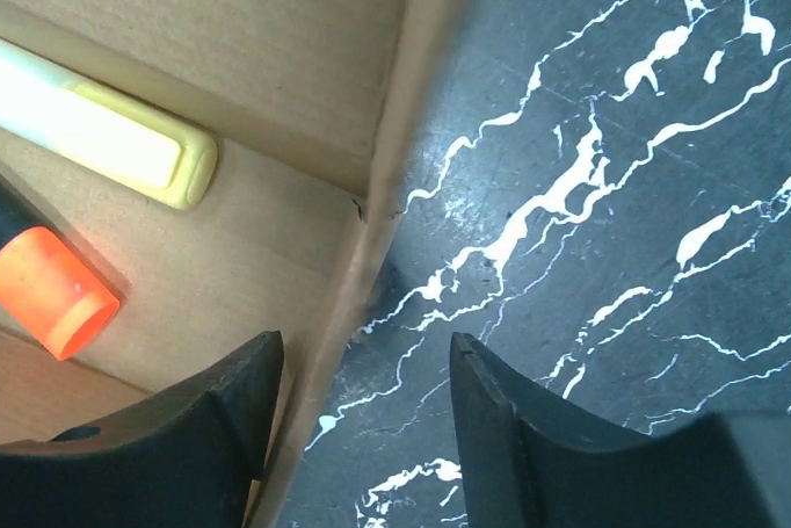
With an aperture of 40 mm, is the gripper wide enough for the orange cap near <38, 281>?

Yes.

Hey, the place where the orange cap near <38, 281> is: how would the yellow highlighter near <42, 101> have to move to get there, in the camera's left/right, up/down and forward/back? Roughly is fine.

6 mm left, then 51 mm down, then 7 mm forward.

